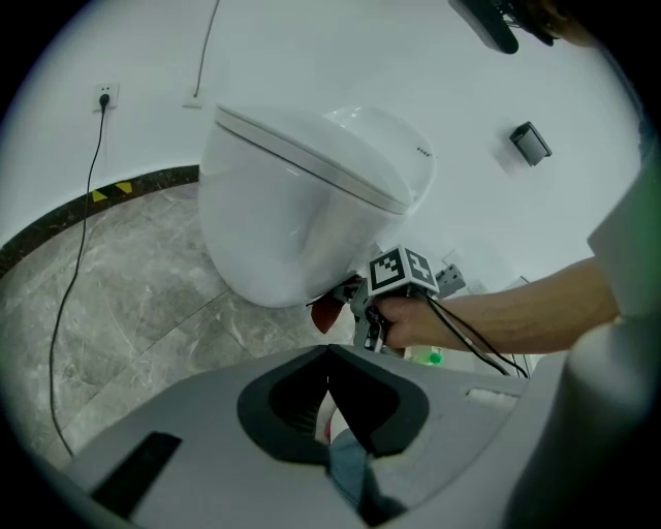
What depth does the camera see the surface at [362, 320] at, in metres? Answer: 0.230 metres.
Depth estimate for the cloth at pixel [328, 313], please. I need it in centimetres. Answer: 33.2 centimetres.
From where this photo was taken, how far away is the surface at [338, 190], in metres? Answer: 0.140 metres.
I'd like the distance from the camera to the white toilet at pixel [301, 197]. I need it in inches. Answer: 5.5 inches.
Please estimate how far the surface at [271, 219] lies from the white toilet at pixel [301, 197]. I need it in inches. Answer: 1.7 inches.
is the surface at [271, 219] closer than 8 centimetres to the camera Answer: No.
